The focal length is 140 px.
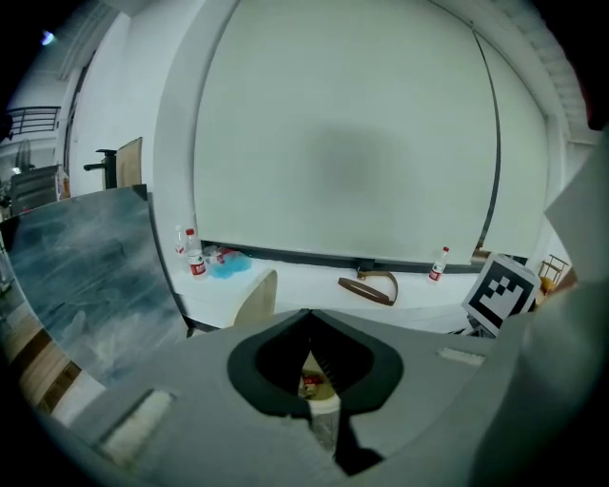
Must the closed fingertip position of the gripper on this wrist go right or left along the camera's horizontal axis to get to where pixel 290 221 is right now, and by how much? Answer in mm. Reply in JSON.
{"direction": "left", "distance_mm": 67}

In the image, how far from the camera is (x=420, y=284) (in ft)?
2.090

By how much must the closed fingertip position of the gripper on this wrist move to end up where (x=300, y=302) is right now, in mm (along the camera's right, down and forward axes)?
(-23, 185, 404)

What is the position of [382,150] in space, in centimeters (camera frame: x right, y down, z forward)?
(31.4, -36.1, 48.3)

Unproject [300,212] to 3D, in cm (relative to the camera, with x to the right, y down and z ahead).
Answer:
(-1.7, -11.6, 60.0)

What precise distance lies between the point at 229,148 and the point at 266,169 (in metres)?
0.196

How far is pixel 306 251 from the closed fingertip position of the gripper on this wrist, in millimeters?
549

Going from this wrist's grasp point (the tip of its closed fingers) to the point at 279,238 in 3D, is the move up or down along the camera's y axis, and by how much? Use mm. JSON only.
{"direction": "up", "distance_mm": 61}

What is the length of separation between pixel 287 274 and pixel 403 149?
0.768 meters

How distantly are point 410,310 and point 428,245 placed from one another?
0.361 meters

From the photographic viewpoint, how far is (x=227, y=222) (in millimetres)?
626

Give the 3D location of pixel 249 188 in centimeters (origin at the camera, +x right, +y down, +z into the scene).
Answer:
(-23.2, -21.8, 57.1)

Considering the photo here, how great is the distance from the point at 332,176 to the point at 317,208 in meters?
0.146

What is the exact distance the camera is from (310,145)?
499 millimetres

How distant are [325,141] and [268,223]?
413 mm

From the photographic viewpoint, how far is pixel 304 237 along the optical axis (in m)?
0.637

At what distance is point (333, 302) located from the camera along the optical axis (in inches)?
20.77

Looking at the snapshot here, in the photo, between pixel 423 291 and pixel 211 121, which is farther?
pixel 423 291

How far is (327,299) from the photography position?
0.544m

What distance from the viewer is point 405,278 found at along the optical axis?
696mm

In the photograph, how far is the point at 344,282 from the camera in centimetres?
61.6

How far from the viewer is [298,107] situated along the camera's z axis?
0.441 meters

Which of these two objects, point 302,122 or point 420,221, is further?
point 420,221

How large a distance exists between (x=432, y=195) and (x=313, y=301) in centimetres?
71.9
